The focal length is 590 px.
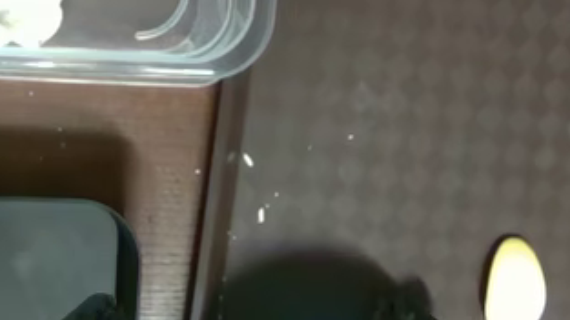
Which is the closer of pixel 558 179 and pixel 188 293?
pixel 188 293

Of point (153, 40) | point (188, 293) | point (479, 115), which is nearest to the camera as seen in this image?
point (153, 40)

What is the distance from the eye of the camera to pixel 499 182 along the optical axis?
0.315 metres

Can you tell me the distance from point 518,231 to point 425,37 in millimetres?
114

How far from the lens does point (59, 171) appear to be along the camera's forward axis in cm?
26.4

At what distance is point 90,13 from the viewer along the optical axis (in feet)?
0.838

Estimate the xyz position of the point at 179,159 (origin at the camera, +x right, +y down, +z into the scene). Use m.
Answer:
(-0.050, -0.001, 0.276)

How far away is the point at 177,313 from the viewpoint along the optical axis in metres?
0.283

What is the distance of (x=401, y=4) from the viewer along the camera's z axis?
11.49 inches

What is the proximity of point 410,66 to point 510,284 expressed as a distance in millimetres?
127

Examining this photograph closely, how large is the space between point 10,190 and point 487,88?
237 mm

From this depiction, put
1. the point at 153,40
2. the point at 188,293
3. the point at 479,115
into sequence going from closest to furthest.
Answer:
the point at 153,40 < the point at 188,293 < the point at 479,115

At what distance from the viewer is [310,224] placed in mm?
292

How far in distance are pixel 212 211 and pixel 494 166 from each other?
0.148m

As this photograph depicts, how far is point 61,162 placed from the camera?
0.263 meters

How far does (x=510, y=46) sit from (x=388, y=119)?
7.7cm

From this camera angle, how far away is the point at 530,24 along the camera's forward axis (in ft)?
1.018

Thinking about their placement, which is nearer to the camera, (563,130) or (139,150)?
(139,150)

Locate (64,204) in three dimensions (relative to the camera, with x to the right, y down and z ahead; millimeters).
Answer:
(-99, 20, 263)

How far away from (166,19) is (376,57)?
103 mm

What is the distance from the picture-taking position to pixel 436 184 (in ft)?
1.005

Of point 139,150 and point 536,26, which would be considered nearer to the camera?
point 139,150

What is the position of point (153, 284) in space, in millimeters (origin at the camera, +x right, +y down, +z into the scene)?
(-62, 58, 279)
